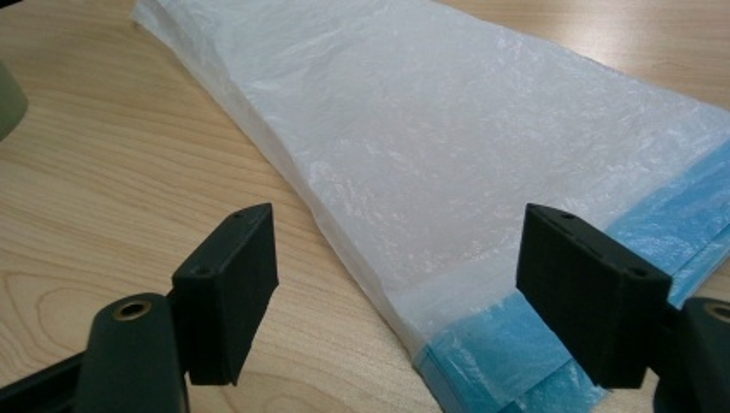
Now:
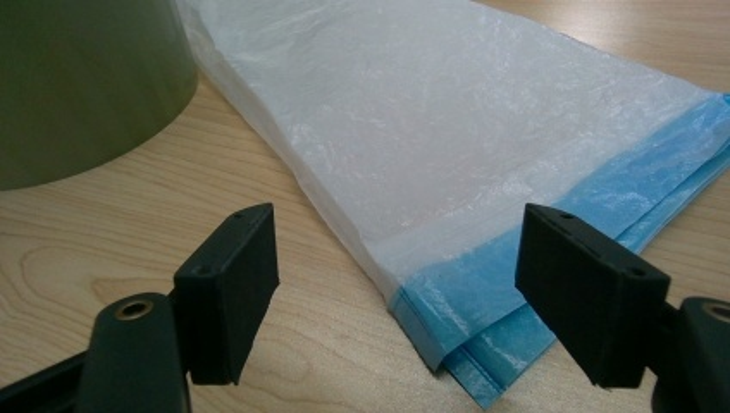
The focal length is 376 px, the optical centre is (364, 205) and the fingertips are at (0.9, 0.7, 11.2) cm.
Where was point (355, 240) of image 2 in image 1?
[377, 290]
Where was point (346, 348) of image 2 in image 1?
[369, 408]
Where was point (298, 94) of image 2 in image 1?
[315, 126]
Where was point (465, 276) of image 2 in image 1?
[495, 332]
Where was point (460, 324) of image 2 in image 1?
[492, 391]
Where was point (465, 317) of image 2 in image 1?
[498, 383]
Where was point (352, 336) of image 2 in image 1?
[374, 394]
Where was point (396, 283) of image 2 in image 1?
[422, 341]
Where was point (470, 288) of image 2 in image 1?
[502, 347]
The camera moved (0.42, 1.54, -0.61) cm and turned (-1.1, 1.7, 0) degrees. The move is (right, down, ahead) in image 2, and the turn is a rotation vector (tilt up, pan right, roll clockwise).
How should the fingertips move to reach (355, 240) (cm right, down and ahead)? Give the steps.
In image 1: (377, 290)
Lens distortion: small
Corrected for the turn = (377, 290) rotated by (1.1, -1.7, 0) degrees = (366, 282)
Parallax in y = 282 - 240 = 42 px
Pixels from centre = 282 - 205 = 77 px
Depth = (focal length * move down - pixels from centre * move ahead) / parallax = (376 * 1.54 - 77 * (-0.61)) / 42 = (579.04 - (-46.97)) / 42 = 626.01 / 42 = 14.9 cm
Right of the camera = (x - centre x) * depth / focal length = (355 - 364) * 14.9 / 376 = -0.4 cm
Down from the camera = (y - centre y) * depth / focal length = (240 - 205) * 14.9 / 376 = 1.4 cm
Offset = (right, down, depth) - fingertips = (-0.4, 1.4, 14.9) - (0.9, 0.7, 11.2) = (-1.3, 0.7, 3.7) cm
Is that point where the fingertips would close? no
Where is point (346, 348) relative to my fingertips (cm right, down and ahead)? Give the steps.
In image 1: (369, 408)
Lens distortion: small
Corrected for the turn = (369, 408) rotated by (1.1, -1.7, 0) degrees = (358, 399)
Parallax in y = 399 - 348 = 51 px
Pixels from centre = 399 - 205 = 194 px
Depth = (focal length * move down - pixels from centre * move ahead) / parallax = (376 * 1.54 - 194 * (-0.61)) / 51 = (579.04 - (-118.34)) / 51 = 697.38 / 51 = 13.7 cm
Right of the camera = (x - centre x) * depth / focal length = (346 - 364) * 13.7 / 376 = -0.7 cm
Down from the camera = (y - centre y) * depth / focal length = (348 - 205) * 13.7 / 376 = 5.2 cm
Offset = (right, down, depth) - fingertips = (-0.7, 5.2, 13.7) - (0.9, 0.7, 11.2) = (-1.6, 4.5, 2.5) cm
Is that point where the fingertips would close? no
